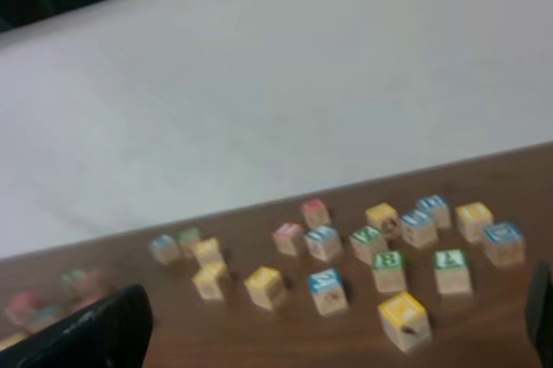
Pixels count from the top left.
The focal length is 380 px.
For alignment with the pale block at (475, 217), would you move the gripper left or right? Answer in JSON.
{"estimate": "right"}
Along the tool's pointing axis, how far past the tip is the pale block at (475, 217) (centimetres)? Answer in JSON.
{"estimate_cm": 28.8}
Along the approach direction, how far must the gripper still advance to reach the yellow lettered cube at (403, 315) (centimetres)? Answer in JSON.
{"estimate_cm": 16.4}
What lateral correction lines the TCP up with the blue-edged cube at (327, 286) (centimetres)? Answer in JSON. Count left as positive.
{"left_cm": 0.8}
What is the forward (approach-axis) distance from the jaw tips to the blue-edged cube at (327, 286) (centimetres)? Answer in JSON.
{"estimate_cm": 22.1}
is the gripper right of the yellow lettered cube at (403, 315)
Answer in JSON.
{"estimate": false}
